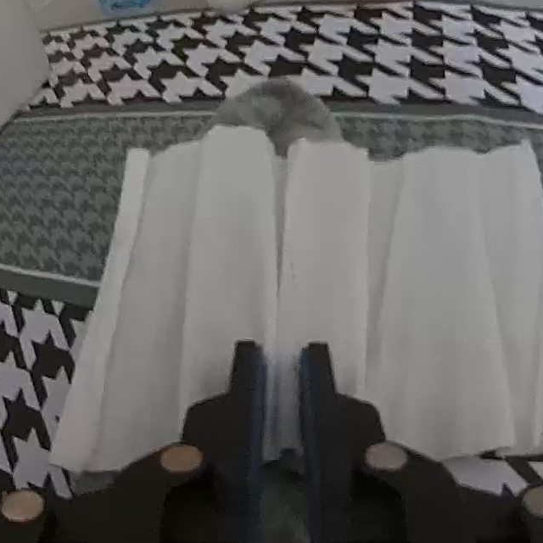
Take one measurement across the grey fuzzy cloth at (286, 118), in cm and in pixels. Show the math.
Real size ≈ 4.4 cm
Opposite edges: (234, 96), (338, 141)
Size in pixels = sqrt((338 - 234)^2 + (141 - 96)^2) = 113 px
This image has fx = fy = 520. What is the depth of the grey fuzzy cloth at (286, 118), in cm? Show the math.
Depth = focal length * real size / size in pixels = 520 * 4.4 / 113 = 20.2 cm
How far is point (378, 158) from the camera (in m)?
0.202
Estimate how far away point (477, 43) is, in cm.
25.6
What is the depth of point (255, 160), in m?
0.176
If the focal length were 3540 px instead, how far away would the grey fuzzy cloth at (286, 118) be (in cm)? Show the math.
Depth = focal length * real size / size in pixels = 3540 * 4.4 / 113 = 137.8 cm
